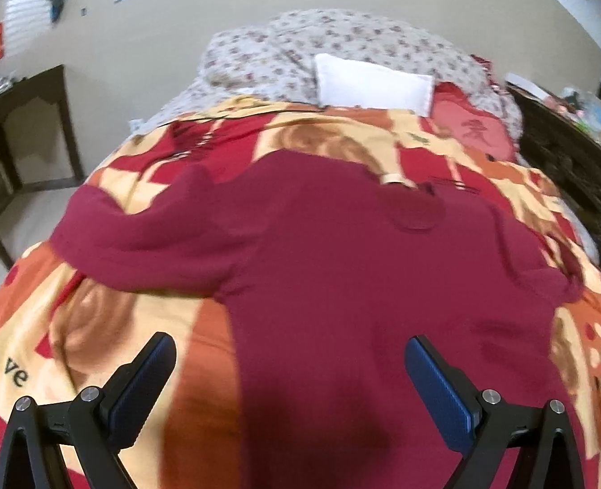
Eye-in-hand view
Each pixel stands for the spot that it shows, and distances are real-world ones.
The distance from the spot at (404, 156) to the spot at (246, 218) is 36.7 centimetres.
In camera coordinates, the spot at (126, 91) has a depth of 104.6 centimetres.
The distance between the lens and the spot at (404, 156) is 48.8 centimetres.
The camera is separated from the spot at (246, 218) by 26.4 centimetres.
Measured point to point, the spot at (200, 239) and the spot at (358, 85) are 77.9 centimetres apart.
The straight-line distance between the spot at (126, 91) and the spot at (423, 160) is 139.7 centimetres.
The camera is separated from the spot at (204, 198) by 24.3 centimetres.
Along the camera's viewing axis, the spot at (423, 160) is 49.4 centimetres out.
